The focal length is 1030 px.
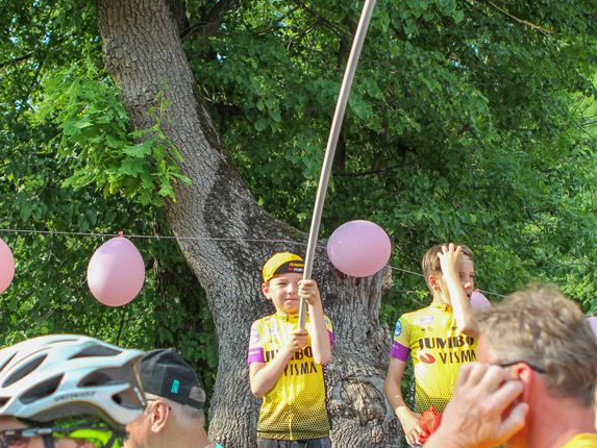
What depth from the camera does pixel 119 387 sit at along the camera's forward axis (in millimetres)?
2503

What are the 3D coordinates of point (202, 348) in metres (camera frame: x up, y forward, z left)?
(-1.33, 11.03, 1.02)

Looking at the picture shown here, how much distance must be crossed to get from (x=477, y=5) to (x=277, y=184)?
3.20 meters

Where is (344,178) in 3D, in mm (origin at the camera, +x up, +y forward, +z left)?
(516, 11717, -521)

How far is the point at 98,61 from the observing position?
10.2m

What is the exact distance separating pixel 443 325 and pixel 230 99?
533 centimetres

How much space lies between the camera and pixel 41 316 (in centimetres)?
1109

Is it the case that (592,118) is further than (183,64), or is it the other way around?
(592,118)

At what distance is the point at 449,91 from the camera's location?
1051cm

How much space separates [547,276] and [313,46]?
6.45 metres

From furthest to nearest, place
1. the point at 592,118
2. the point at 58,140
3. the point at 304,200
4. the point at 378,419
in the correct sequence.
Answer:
1. the point at 592,118
2. the point at 304,200
3. the point at 58,140
4. the point at 378,419

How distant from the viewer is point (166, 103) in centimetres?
897

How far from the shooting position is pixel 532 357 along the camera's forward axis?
2194 mm

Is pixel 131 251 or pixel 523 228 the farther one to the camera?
pixel 523 228

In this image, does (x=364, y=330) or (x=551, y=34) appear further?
(x=551, y=34)

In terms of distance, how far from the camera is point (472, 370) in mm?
2197

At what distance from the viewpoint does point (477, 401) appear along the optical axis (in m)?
2.14

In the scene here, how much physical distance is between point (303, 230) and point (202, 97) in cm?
211

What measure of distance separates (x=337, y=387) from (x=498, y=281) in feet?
13.2

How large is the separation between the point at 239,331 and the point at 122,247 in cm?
138

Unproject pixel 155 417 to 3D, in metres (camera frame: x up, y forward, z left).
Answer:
(-0.66, 3.52, 0.49)

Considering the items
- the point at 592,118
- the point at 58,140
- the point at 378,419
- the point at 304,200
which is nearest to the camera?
the point at 378,419

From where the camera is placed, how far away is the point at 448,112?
1070 centimetres
